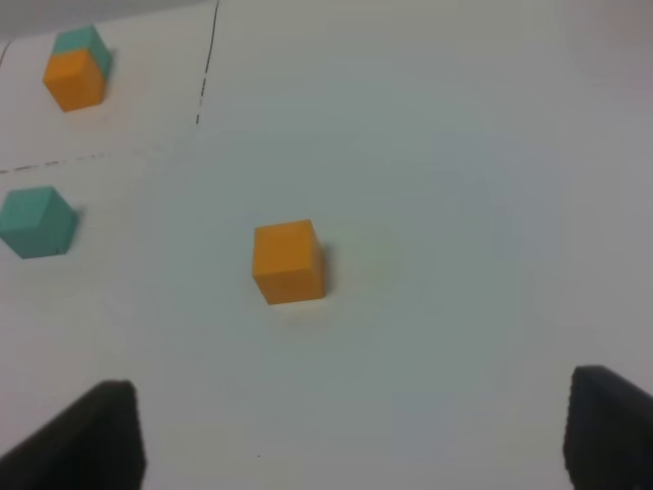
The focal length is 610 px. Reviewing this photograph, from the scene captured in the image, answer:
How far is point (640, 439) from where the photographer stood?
9.5 centimetres

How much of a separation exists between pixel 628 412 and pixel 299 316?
334 mm

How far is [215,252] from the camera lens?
472 mm

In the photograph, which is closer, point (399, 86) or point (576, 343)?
point (576, 343)

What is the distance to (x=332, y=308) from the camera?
1.391 ft

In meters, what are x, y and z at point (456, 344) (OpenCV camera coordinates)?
(0.084, 0.061, 0.391)

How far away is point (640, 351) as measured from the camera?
367 millimetres

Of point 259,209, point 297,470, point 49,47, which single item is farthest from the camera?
point 49,47

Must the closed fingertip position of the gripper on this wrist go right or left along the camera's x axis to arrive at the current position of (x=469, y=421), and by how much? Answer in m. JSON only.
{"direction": "right", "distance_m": 0.080}

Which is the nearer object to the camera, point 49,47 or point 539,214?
point 539,214

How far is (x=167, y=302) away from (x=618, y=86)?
1.286 feet

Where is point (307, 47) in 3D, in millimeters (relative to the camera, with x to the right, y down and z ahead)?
(-16, -197, 605)

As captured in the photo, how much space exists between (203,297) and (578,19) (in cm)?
41.0

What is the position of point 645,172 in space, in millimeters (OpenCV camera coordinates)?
(229, -55, 443)

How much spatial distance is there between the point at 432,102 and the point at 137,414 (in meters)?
0.454

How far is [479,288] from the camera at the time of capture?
0.412 m

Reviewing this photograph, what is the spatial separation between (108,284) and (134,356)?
0.072m

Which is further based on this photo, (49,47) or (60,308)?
(49,47)

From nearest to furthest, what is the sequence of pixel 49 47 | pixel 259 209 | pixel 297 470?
pixel 297 470, pixel 259 209, pixel 49 47

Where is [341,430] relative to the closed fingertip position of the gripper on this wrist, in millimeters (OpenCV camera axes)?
(6, 79, 252)

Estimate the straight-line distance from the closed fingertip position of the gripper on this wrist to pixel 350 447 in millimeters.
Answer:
260

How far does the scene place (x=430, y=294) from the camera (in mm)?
416

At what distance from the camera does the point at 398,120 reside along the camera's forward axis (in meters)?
0.521

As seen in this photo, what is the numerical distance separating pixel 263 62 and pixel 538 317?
1.199 feet

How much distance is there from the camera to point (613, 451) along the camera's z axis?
10.4 cm

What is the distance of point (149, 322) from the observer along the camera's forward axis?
1.461 feet

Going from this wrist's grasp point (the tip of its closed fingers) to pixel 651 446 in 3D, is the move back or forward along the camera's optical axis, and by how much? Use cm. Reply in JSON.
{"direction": "back", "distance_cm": 2.6}
